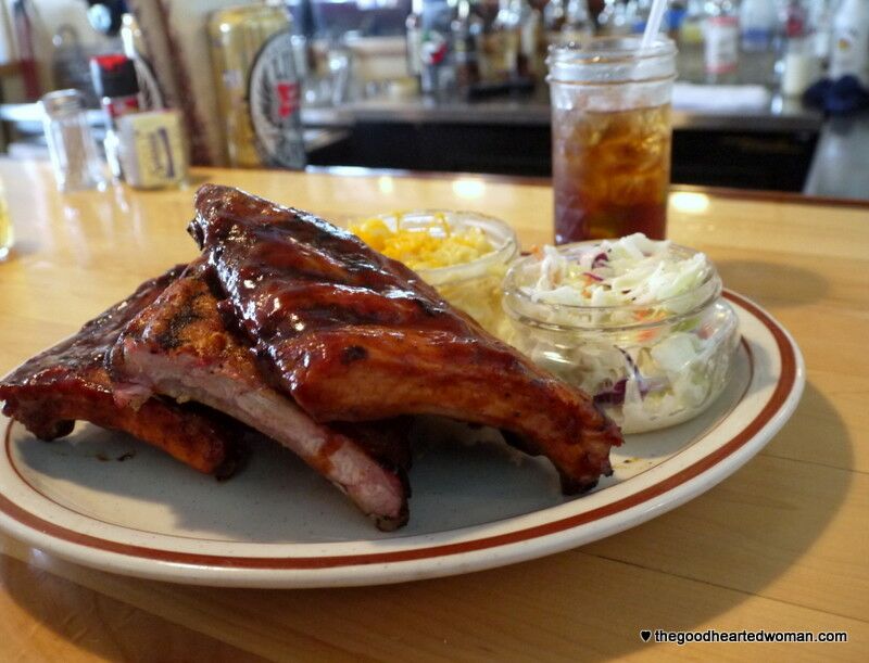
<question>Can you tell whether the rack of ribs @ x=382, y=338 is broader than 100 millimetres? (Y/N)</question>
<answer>N.</answer>
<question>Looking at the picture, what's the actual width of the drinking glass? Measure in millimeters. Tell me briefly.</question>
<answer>The true width of the drinking glass is 66 millimetres.</answer>
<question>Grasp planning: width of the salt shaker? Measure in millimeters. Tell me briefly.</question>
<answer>The estimated width of the salt shaker is 40 millimetres.</answer>
